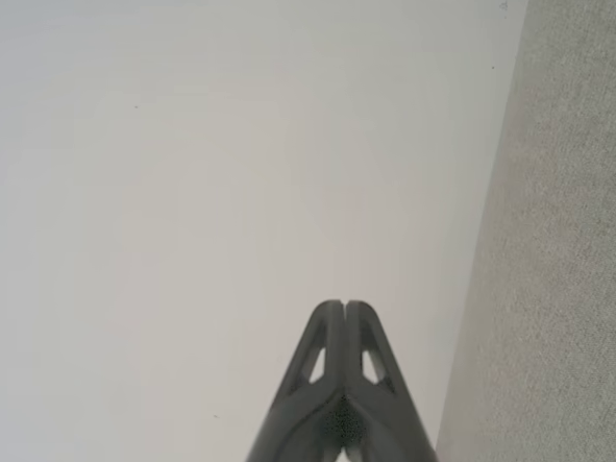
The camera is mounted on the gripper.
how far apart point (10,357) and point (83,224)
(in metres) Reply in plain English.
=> A straight line from point (10,357) to point (83,224) would be 0.238 metres long.
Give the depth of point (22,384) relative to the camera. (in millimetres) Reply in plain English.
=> From the viewpoint of this photo, point (22,384) is 741 millimetres away.
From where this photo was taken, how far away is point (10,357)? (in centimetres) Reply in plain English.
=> From where the picture was taken, point (10,357) is about 72.1 centimetres away.
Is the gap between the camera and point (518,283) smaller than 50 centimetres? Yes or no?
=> yes
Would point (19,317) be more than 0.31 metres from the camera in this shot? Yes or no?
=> yes
